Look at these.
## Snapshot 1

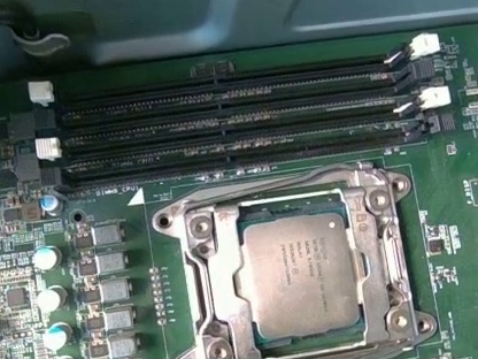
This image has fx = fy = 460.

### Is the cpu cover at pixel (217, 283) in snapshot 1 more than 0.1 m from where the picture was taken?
yes

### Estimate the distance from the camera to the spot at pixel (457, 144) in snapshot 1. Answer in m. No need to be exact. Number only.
0.19

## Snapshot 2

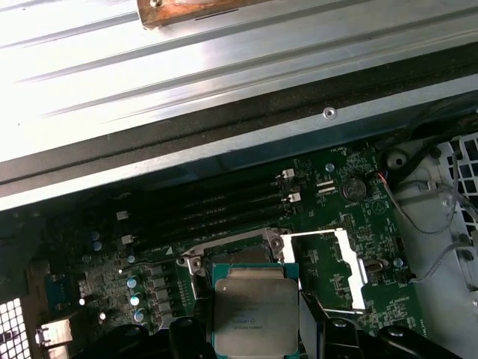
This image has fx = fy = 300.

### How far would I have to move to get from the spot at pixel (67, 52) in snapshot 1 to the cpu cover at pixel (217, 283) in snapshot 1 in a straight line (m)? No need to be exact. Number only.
0.10

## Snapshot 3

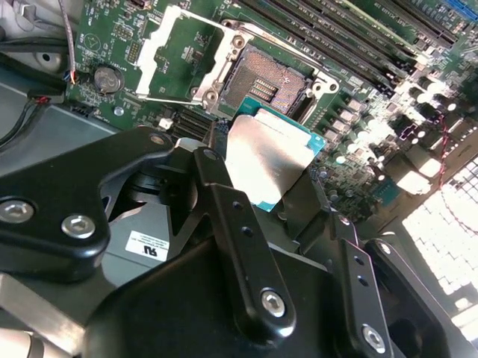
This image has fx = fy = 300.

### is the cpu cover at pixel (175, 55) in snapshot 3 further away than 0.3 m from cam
no

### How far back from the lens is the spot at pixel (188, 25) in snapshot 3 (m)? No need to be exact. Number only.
0.21

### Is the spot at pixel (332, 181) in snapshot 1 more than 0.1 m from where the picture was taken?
yes

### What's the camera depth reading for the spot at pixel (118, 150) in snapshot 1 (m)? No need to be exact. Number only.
0.17

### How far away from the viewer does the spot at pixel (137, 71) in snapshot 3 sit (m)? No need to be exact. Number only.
0.23

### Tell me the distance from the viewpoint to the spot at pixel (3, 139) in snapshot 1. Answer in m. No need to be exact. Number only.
0.17

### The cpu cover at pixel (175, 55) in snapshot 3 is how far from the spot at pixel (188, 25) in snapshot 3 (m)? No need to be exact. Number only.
0.02

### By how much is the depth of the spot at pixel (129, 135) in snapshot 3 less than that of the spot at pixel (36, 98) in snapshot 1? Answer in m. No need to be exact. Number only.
0.05

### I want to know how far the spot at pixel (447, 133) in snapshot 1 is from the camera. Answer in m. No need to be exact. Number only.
0.20

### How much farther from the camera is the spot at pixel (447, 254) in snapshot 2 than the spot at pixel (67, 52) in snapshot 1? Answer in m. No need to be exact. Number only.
0.10

